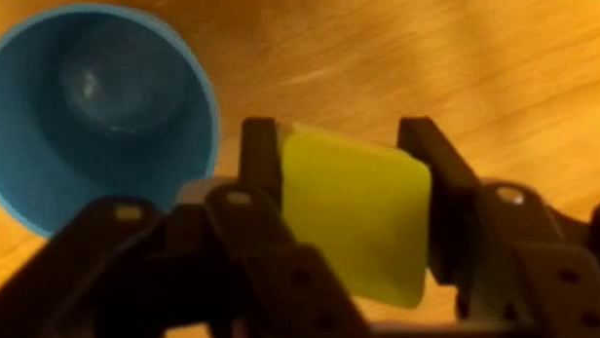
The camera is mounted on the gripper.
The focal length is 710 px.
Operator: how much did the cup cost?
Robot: i can't tell what the cup cost from a photo.
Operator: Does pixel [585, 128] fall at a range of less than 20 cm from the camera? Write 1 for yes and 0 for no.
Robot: 0
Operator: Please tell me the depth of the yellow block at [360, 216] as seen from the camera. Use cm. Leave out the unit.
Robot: 14.8
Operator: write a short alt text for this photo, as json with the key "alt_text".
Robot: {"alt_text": "a gripper holding a block beside a cup on a wooden surface"}
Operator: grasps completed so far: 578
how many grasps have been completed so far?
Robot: 578 grasps
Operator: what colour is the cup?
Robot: the cup is blue.
